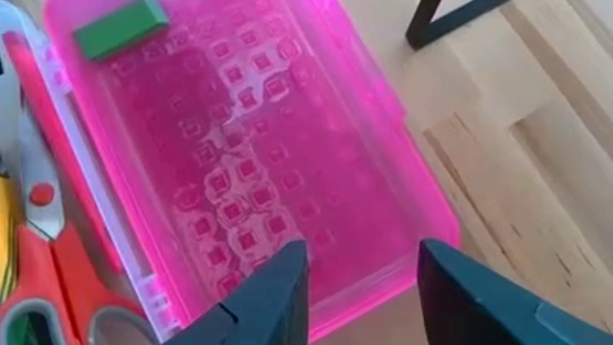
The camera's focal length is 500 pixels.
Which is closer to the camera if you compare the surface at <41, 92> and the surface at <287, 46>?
surface at <41, 92>
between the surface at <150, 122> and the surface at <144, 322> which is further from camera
surface at <150, 122>
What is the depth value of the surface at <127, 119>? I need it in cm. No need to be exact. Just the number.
27
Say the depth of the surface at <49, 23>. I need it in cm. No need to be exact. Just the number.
26
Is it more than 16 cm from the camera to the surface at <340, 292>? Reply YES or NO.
YES
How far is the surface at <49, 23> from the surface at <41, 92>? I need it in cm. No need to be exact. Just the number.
4
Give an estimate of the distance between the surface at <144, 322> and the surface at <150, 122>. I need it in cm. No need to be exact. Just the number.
10
